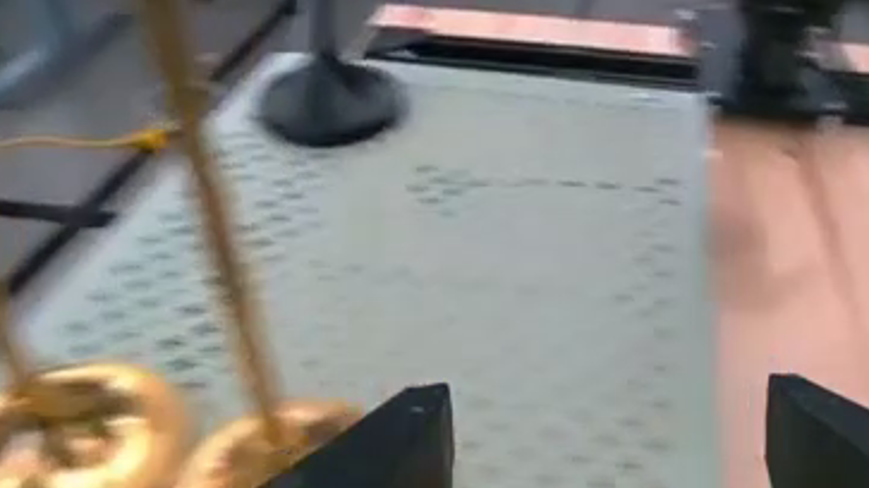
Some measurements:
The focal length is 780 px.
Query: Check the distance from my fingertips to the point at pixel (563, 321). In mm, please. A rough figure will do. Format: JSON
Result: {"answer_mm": 158}
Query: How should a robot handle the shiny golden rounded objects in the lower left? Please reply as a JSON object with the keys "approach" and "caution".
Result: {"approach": "Move in slowly and grip gently, keeping the fingers clear of the thin golden uprights.", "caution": "Their surfaces look smooth and shiny and may be slippery, so avoid sudden movements."}
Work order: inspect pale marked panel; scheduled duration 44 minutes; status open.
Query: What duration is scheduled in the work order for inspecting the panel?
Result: The scheduled duration is 44 minutes.
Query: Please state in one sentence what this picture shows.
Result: The picture is a blurry view past two dark gripper fingers of a pale, flat panel with rows of small dark marks, with golden rounded objects and a black flared base nearby.
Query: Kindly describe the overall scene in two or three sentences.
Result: A pale panel patterned with small dark marks occupies most of the view, with a pinkish surface to its right and a grey area to its left. A black object with a flared round base is near the far edge of the panel, while golden rounded items with thin golden uprights are in the lower left. A thin yellow cord is visible on the left, and two dark gripper fingers extend into the view from below.
